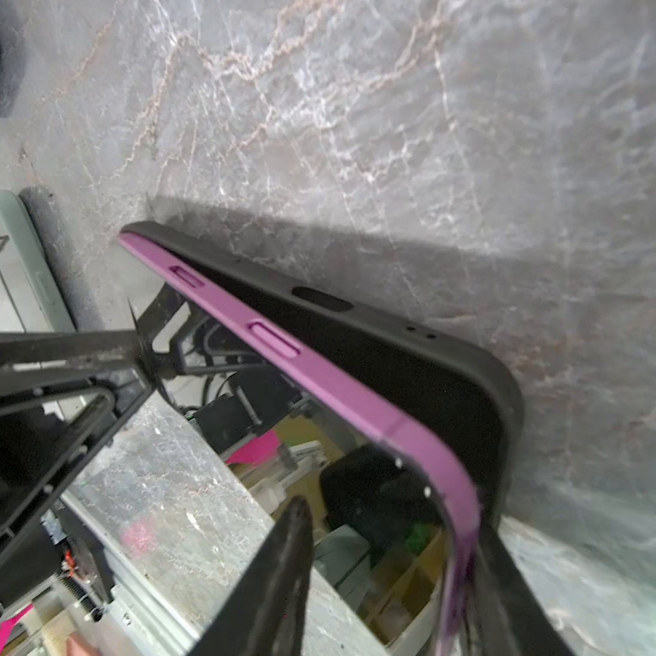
Input: Suppose a half-photo thumbnail must include the part of the dark phone case at (480, 404). Which half, right or left, should it show?
A: left
B: right
Output: B
Input: Relative to the dark phone case at (480, 404), is the camera's pointing error a rightward one?
A: yes
B: no
Output: B
